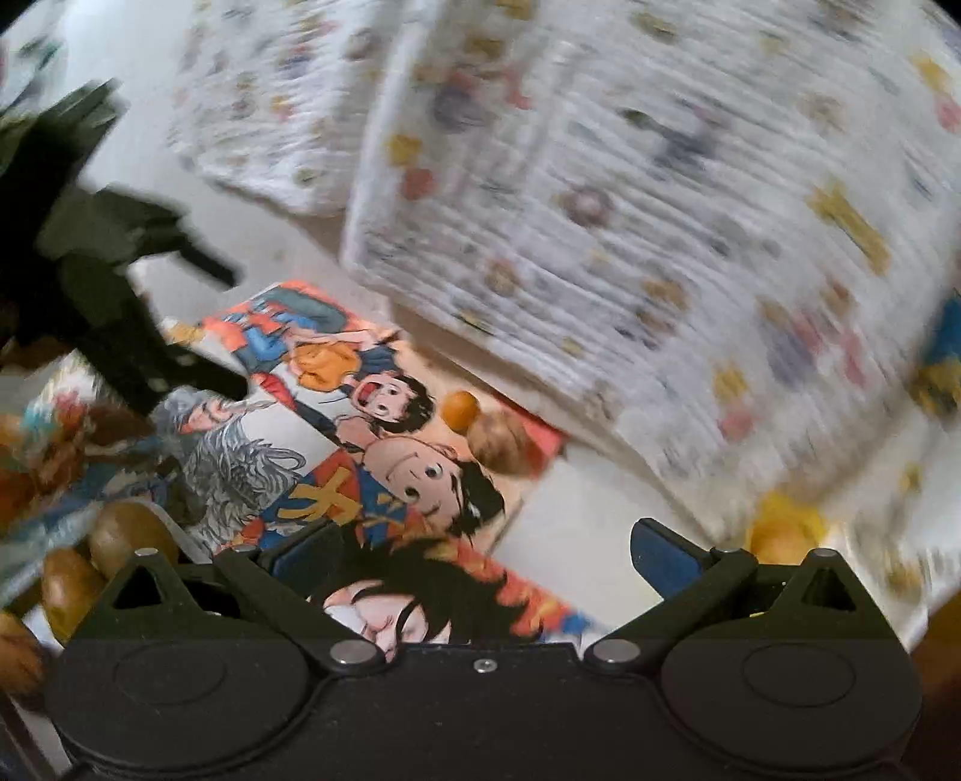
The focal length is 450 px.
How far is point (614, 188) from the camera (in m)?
0.278
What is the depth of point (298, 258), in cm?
49.5
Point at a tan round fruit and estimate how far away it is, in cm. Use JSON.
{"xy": [125, 527], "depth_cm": 19.1}
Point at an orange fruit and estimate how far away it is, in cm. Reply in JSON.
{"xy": [458, 410], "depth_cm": 39.7}
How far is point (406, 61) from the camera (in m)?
0.254
